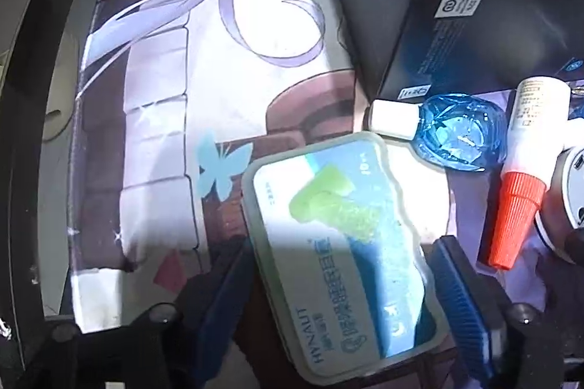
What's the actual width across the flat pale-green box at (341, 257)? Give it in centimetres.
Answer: I'd estimate 5.0 cm.
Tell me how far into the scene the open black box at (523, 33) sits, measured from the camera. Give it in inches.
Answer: I'd estimate 4.4 in.
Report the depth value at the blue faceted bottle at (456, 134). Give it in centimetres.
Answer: It's about 13.9 cm away.
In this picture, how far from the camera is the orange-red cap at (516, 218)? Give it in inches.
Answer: 4.9 in from the camera.
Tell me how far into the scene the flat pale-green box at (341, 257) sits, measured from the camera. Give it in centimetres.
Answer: That's 11.0 cm.
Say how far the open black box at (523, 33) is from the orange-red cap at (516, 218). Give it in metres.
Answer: Straight line: 0.068 m.
